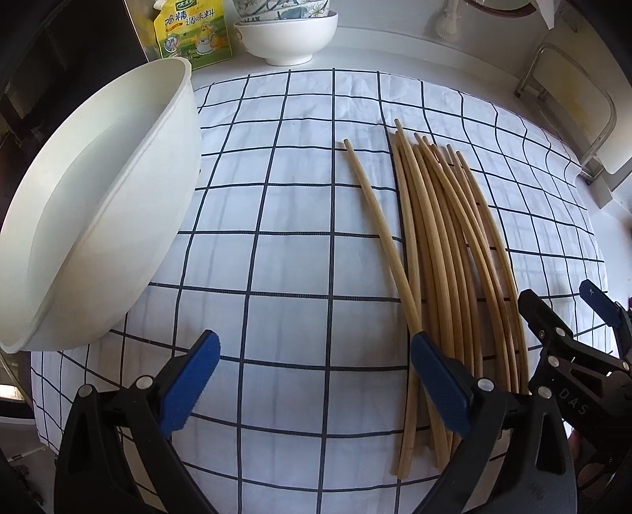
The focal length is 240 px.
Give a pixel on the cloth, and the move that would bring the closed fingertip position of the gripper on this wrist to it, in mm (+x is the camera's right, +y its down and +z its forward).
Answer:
[284, 222], offset (-20, -62, 20)

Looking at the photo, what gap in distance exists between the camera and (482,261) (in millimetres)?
128

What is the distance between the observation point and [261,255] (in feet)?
0.470

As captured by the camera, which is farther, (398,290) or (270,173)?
(270,173)

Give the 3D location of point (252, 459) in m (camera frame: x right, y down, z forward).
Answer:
(-0.036, 0.109, 0.100)

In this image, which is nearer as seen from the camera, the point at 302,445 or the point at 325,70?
the point at 302,445

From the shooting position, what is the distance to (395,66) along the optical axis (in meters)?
0.249

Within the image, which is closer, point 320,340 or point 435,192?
point 320,340

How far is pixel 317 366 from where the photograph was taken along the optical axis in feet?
0.396

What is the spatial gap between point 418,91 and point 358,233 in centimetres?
18.4

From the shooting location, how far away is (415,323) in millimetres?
124

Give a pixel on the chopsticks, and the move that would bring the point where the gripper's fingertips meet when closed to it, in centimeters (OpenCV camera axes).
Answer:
(446, 253), offset (8.3, -4.2, 0.7)

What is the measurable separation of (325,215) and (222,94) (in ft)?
0.643

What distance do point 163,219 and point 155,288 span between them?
2.01 inches

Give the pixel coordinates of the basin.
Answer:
[99,206]

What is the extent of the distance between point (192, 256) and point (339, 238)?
0.095 metres

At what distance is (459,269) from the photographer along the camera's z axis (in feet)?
0.436

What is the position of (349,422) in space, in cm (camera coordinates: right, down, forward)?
(1.8, 8.4, 10.9)

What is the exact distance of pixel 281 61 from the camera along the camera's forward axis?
9.11 inches

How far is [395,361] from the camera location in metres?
0.121
